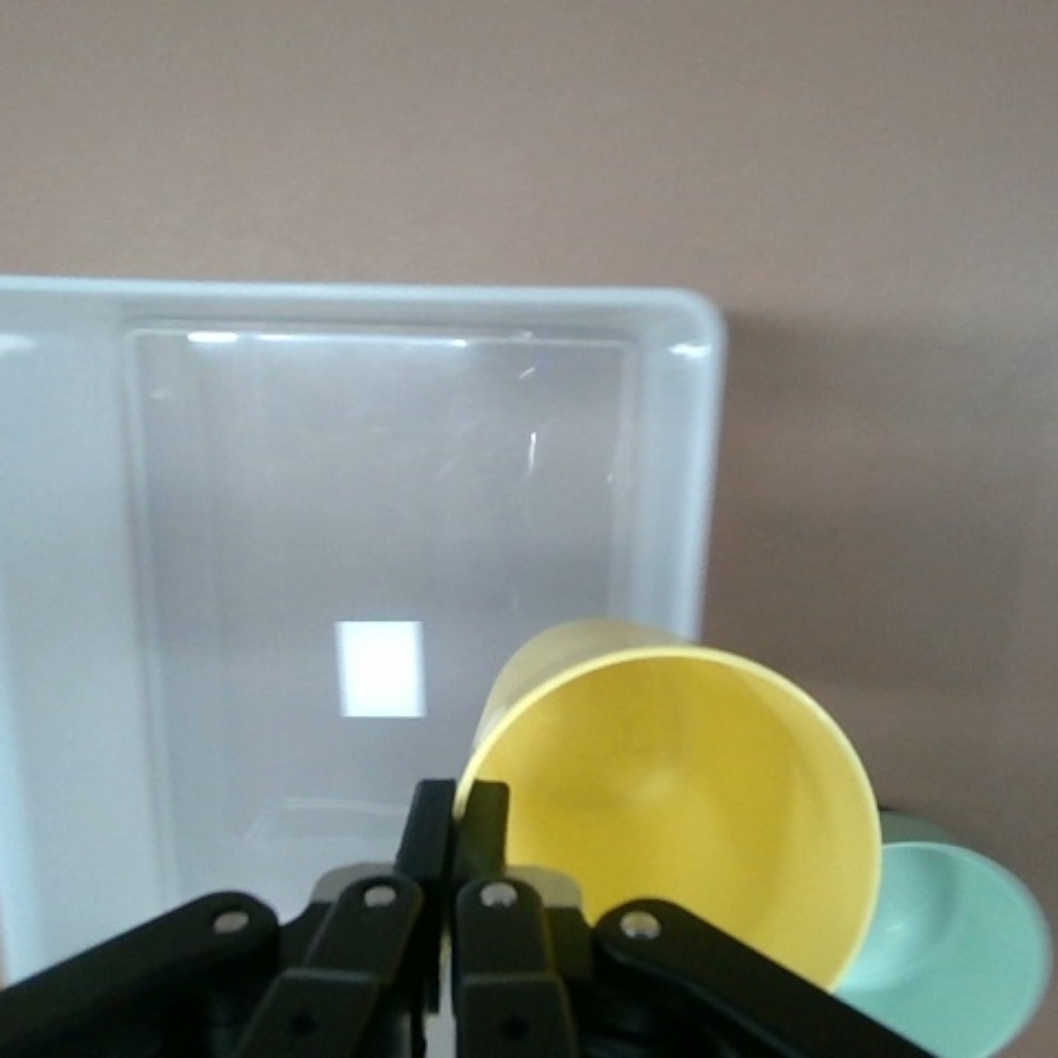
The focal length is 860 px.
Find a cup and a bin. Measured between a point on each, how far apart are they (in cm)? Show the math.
Cup: pixel (684, 803), depth ≈ 22.3 cm
Bin: pixel (47, 662), depth ≈ 32.0 cm
Difference across the image ≈ 22.2 cm
Depth difference = 32.0 − 22.3 = 9.7 cm
Distance = √(difference across the image² + depth difference²) = √(22.2² + 9.7²) = 24.2 cm
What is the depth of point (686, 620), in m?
0.274
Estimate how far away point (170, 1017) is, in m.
0.100
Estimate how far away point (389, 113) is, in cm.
33.0
